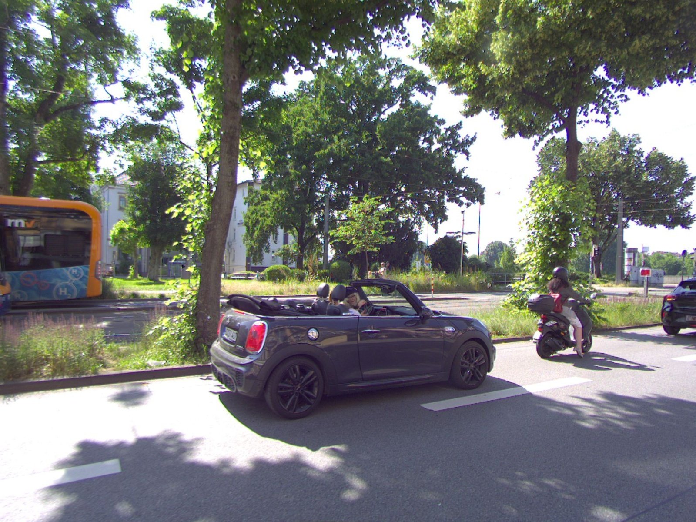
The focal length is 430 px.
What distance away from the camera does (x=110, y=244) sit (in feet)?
44.7

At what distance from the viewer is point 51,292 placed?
12.8 meters

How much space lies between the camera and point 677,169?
38.8 metres

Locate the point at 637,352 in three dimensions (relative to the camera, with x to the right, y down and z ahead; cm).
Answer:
(538, 163, 819)

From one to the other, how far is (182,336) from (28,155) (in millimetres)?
17807

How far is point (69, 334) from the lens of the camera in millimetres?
6000

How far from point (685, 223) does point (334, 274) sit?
31825 mm

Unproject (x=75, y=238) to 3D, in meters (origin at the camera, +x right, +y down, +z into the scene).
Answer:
(-8.61, -0.70, 13.21)

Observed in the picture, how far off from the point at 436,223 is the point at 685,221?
21308mm

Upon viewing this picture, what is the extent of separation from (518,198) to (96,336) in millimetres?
11384

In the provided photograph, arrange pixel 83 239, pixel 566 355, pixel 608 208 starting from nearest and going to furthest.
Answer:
pixel 566 355
pixel 83 239
pixel 608 208

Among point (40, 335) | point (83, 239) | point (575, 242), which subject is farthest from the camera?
point (83, 239)

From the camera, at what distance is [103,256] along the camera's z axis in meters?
13.4

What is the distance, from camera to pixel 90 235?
13381 mm

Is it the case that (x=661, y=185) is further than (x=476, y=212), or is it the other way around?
(x=476, y=212)

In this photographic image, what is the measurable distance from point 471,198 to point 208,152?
37.5 metres

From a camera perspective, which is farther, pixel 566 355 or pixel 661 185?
pixel 661 185

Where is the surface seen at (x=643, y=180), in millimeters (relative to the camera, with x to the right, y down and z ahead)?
(24969, -6535, 37460)

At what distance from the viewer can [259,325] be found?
13.9ft

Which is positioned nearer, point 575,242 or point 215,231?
point 215,231

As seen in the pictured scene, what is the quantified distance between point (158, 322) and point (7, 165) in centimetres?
1753

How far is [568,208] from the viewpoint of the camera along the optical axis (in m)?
11.7

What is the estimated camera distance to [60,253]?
42.2ft
